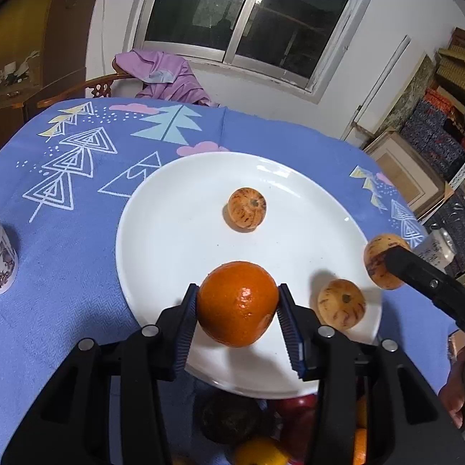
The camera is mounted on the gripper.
- If the photo were rotated 180 degrees, would the orange mandarin at (237, 303) be to the left or right of the fruit at (380, 261)?
- Right.
- Suppose the image were accidentally flipped horizontally. Would the orange mandarin at (237, 303) then show up to the right or left of the fruit at (380, 261)?
- Right.
